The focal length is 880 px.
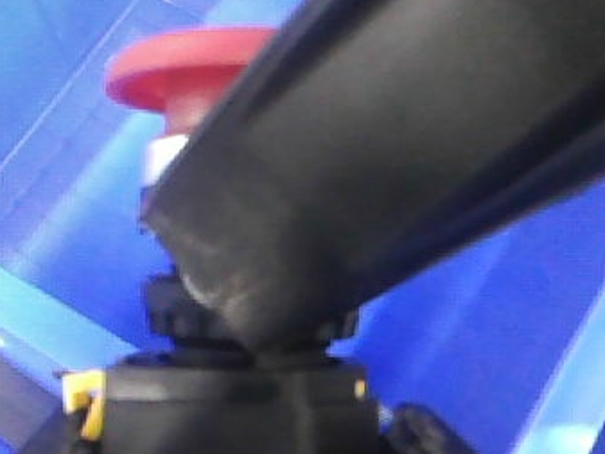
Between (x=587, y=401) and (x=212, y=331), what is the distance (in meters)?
0.146

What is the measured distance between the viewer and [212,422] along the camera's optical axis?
108 millimetres

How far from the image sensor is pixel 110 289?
42.9 cm

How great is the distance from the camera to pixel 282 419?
107 millimetres

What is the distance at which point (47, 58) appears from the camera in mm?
461

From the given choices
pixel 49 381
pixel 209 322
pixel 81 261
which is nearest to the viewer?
pixel 209 322

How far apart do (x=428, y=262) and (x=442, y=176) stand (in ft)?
0.036

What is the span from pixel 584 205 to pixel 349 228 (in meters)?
0.360

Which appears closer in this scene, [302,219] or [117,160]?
[302,219]

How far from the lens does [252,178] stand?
94mm

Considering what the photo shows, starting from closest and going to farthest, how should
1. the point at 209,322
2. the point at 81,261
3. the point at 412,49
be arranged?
the point at 412,49 → the point at 209,322 → the point at 81,261

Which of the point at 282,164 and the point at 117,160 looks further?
the point at 117,160

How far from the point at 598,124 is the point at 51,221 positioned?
0.397 m

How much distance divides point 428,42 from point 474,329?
0.336m

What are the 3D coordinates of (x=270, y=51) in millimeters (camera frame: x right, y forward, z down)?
(-3, 90, -18)

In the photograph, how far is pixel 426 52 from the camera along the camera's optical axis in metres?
0.085

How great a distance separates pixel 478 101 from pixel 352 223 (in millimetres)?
17

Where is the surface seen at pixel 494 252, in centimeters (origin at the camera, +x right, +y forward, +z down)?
(9.0, 42.6, 1.2)

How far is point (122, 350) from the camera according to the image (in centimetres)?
24.5

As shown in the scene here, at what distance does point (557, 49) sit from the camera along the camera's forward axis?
0.273 feet

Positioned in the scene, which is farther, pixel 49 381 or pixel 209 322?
pixel 49 381

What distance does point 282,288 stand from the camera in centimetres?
9.8

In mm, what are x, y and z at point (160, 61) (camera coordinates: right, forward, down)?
(-18, 112, -21)
